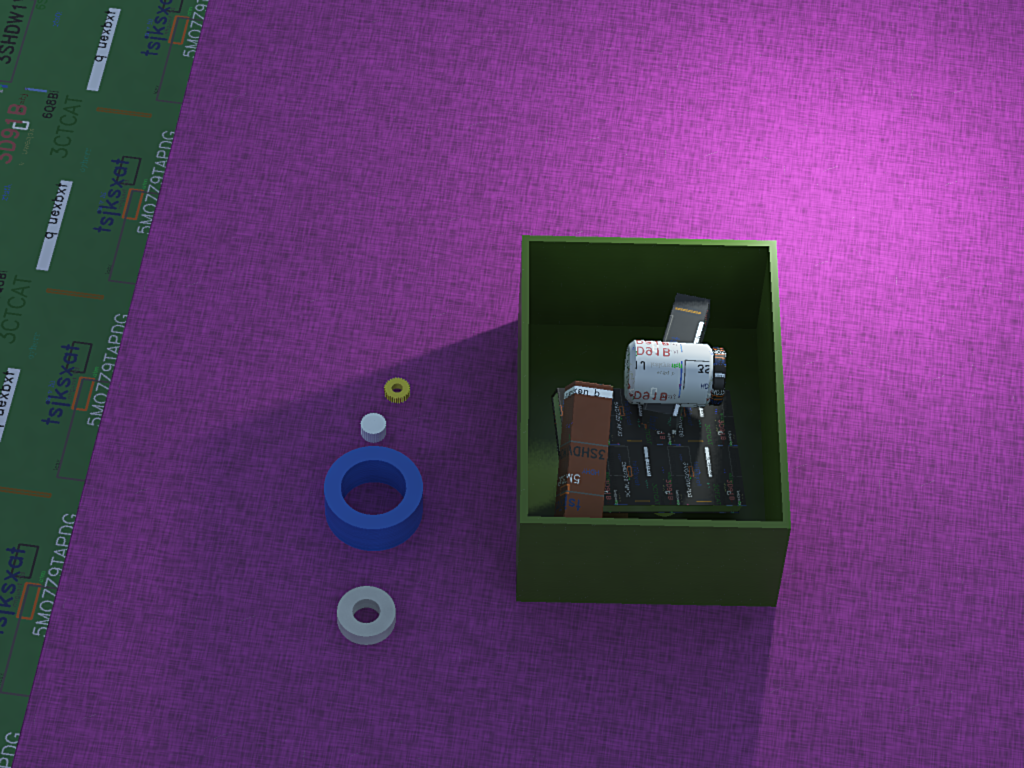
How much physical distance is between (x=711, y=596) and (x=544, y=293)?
0.439m

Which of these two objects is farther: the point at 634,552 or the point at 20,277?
the point at 20,277

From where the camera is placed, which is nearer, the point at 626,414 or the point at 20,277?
the point at 626,414

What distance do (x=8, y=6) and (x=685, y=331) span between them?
1.889m

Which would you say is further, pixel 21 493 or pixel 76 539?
pixel 21 493

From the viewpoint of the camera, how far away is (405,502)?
11.804ft

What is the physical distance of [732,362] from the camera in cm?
377.8

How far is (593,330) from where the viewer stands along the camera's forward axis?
3800 mm

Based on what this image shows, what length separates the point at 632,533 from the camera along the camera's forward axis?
345.9 centimetres

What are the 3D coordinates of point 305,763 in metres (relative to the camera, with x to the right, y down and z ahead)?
(-0.229, 0.421, 3.456)

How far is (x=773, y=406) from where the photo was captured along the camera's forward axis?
3.584 m

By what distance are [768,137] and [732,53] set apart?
0.146 m

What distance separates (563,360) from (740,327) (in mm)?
223

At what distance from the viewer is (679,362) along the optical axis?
3570 mm

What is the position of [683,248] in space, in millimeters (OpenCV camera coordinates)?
(202, -160, 3675)

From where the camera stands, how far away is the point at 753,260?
3.694 meters

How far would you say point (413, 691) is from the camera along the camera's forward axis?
351.1 cm

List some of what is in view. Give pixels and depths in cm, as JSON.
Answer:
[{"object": "cap", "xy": [373, 427], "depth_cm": 369.1}, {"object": "box", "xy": [583, 450], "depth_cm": 351.8}]
